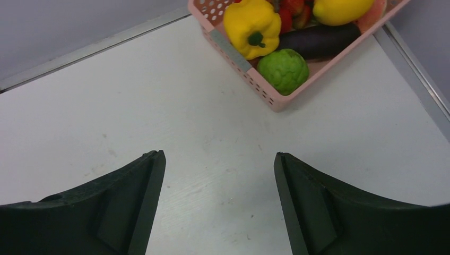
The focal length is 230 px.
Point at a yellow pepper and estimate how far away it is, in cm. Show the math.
Pixel: (252, 21)
Opposite edges: (228, 36), (280, 18)
Apparent size = √((280 − 228)² + (36 − 18)²) = 55 px
Actual size ≈ 6.9 cm
Distance = focal length × actual size / apparent size = 230 × 6.9 / 55 = 28.9 cm
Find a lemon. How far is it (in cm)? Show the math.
Pixel: (335, 13)
Opposite edges: (313, 13), (365, 13)
Apparent size = 365 − 313 = 52 px
Actual size ≈ 6.9 cm
Distance = focal length × actual size / apparent size = 230 × 6.9 / 52 = 30.5 cm
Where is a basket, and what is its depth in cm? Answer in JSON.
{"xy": [213, 32], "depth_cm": 31.8}
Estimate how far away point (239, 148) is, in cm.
35.9
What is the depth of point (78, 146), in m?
0.379
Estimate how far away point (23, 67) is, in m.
0.434
